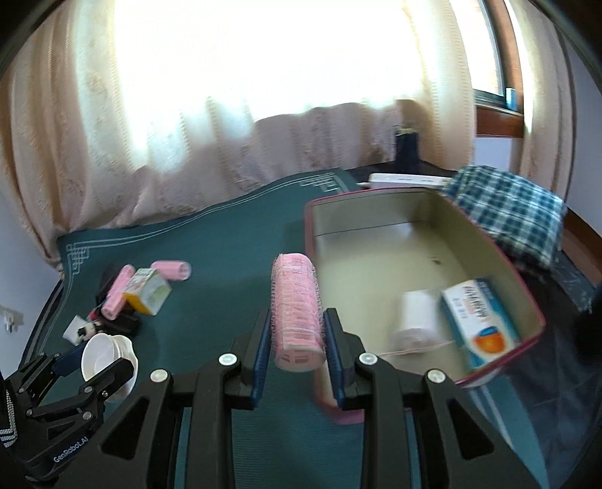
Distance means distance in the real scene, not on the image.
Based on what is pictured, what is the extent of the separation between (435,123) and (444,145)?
2.15 inches

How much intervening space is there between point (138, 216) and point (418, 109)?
2.381ft

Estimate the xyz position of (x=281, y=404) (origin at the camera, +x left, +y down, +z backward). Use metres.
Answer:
(0.013, 0.121, -0.160)

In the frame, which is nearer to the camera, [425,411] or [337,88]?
[425,411]

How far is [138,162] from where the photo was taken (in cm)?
38.7

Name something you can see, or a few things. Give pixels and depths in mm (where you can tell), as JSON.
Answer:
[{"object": "white roll", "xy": [416, 312], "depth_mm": 157}, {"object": "blue-and-white carton", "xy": [478, 320], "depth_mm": 147}, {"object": "pink hair roller", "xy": [298, 310], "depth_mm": 108}, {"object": "red box", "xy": [500, 259]}]

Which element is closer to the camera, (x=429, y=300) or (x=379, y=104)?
(x=429, y=300)

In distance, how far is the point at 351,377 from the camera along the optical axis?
7.1cm

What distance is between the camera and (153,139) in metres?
0.349

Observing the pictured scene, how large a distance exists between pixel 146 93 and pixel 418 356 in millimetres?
573

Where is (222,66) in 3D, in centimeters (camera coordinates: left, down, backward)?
(13.7, -35.2, -30.1)

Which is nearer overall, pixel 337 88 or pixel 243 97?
pixel 243 97

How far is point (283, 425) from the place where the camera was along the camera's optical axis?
144 millimetres

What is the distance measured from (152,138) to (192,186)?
0.140m

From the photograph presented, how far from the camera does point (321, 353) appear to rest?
3.76 inches

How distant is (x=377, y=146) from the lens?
0.487 meters

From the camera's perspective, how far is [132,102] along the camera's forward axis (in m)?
0.296

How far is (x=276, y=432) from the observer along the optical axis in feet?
0.461
